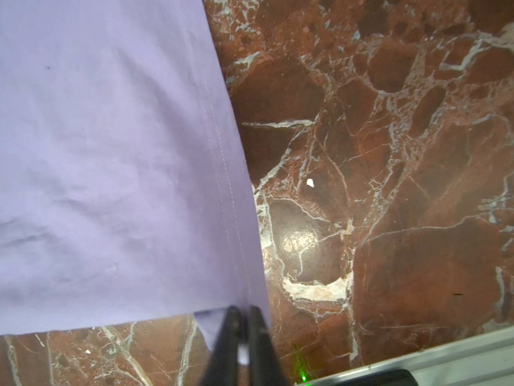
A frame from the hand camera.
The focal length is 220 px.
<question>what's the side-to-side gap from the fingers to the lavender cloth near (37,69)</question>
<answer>14.9 cm to the left</answer>
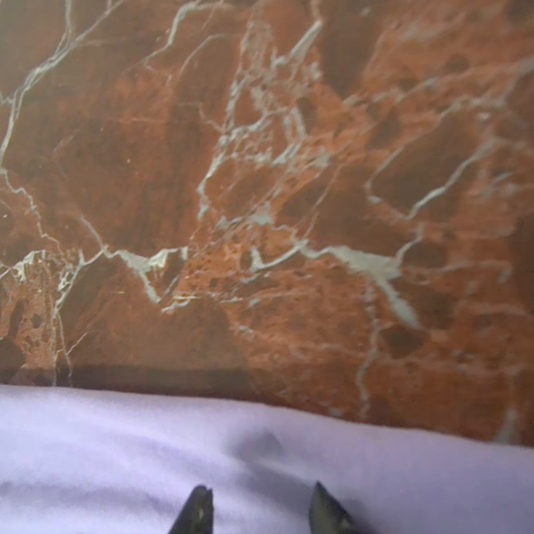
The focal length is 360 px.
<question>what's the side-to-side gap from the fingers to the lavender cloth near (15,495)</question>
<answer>11.3 cm to the left</answer>
